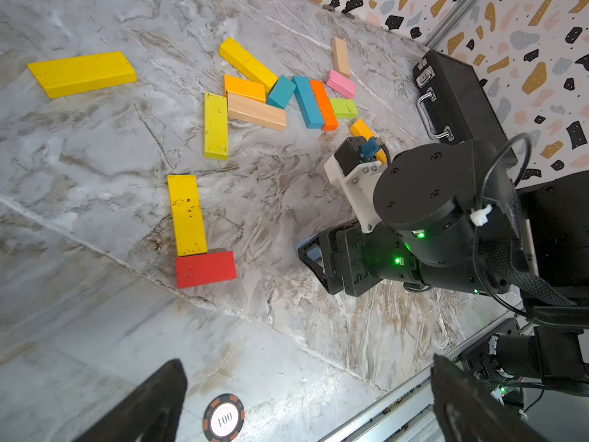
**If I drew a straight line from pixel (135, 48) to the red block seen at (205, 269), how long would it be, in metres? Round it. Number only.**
0.29

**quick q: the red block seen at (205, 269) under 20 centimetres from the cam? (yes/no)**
no

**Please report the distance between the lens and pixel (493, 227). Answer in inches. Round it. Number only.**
5

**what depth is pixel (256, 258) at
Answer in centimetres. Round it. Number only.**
31

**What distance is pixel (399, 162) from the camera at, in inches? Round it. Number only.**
7

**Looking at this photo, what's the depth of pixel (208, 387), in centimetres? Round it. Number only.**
25

